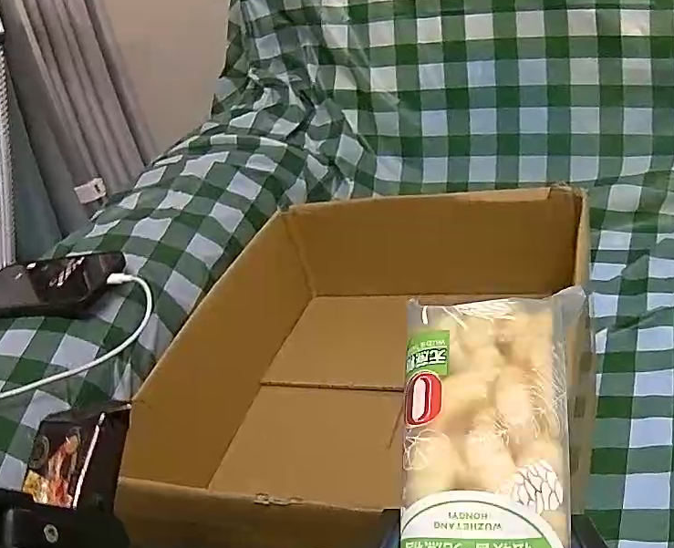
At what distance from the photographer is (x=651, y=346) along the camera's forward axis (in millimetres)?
526

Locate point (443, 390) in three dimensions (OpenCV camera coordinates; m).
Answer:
(0.023, 0.025, 0.145)

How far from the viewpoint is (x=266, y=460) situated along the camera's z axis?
503 millimetres

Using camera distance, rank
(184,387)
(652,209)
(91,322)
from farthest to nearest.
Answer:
(652,209) → (91,322) → (184,387)

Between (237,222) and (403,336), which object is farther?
(237,222)

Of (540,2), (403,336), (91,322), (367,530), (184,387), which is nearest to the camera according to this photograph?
(367,530)

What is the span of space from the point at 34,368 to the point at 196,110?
806 millimetres

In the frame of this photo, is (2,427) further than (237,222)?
No

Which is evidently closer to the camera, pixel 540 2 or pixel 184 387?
pixel 184 387

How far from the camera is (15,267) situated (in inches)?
23.86

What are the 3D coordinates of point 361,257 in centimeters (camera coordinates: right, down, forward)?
(2.3, -1.5, 63.9)

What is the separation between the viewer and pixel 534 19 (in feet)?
2.374

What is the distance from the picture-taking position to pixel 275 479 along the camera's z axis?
19.03 inches

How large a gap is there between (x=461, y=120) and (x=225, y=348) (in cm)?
42.0

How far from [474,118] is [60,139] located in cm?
62.4

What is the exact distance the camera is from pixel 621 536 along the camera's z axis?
0.380 meters

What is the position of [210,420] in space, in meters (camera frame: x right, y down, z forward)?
(-0.099, 0.108, 0.510)

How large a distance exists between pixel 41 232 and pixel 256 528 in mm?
830

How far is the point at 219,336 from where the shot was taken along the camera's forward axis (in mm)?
536

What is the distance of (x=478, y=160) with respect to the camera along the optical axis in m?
0.793

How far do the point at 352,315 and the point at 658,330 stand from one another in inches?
10.94

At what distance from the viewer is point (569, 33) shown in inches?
27.88

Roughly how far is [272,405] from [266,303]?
3.71 inches
